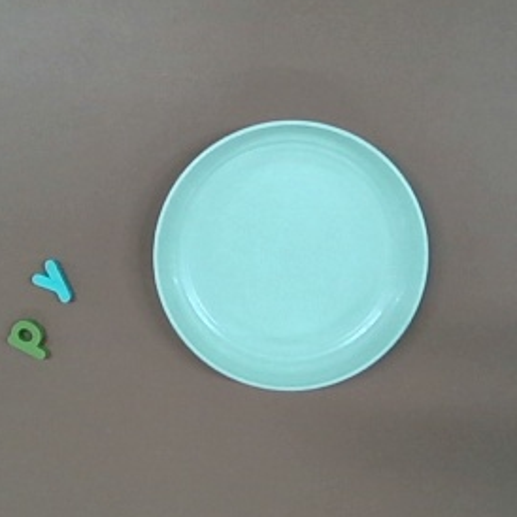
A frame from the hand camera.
The green plate located at (289, 257) has a width of 20 cm.
The green plate located at (289, 257) has a depth from the camera of 55 cm.
